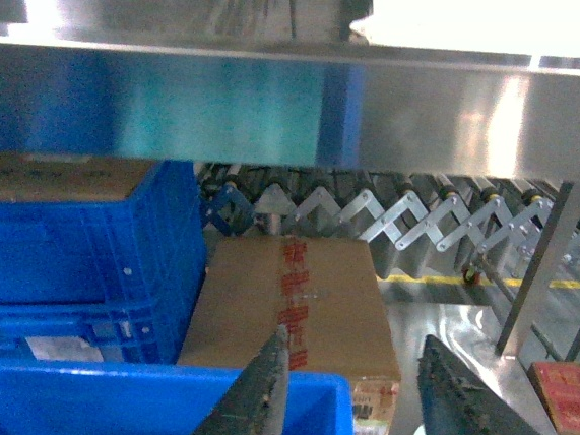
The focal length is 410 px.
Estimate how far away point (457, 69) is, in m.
0.251
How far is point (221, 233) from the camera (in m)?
1.102
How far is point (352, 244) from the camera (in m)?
1.024
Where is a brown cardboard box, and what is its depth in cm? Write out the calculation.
Pixel: (311, 285)
Endpoints: (204, 285), (393, 349)
Size in pixels = sqrt((393 - 204)**2 + (349 - 285)**2) = 200 px
Actual size ~ 40.6 cm
Depth = focal length * actual size / size in pixels = 410 * 40.6 / 200 = 83.2 cm
